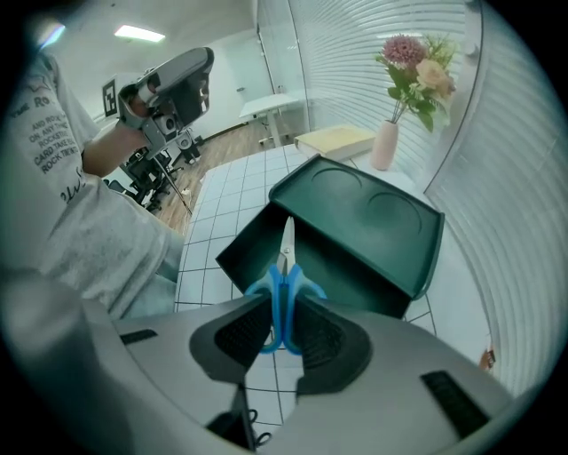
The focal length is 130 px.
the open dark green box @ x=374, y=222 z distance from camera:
160 mm
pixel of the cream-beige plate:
Not in frame
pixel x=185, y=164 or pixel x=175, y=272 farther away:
Pixel x=185, y=164
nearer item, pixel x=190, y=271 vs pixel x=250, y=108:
Pixel x=190, y=271
